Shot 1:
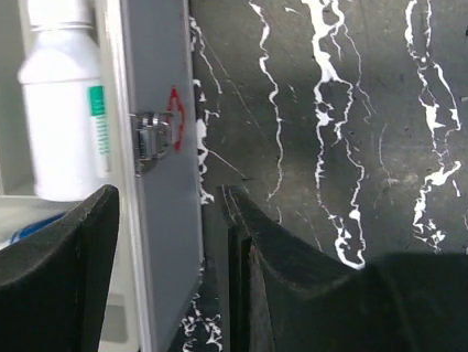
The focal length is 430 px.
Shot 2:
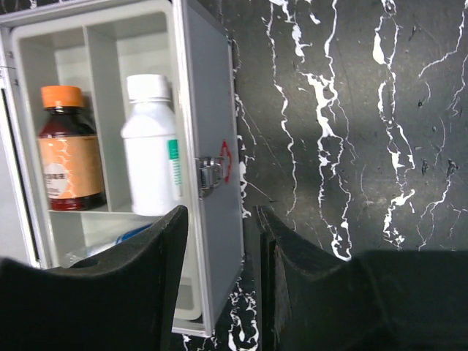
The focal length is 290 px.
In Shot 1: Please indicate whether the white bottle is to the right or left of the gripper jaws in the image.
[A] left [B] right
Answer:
A
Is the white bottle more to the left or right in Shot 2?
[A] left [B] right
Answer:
A
